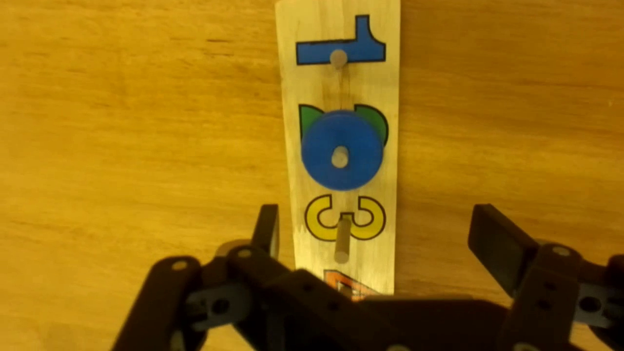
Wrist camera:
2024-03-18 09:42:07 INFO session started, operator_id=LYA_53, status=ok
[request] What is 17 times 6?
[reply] 17 times 6 is 102.
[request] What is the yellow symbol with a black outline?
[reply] The number 3
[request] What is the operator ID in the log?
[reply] The operator ID in the log is LYA_53.
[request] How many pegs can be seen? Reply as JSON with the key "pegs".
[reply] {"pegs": 3}
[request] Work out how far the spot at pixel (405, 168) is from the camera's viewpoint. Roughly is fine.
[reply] Roughly 183 millimetres from the viewpoint.
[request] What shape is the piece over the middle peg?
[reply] The piece over the middle peg is round.
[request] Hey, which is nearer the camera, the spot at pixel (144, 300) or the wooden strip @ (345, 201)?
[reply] I'd say the spot at pixel (144, 300).
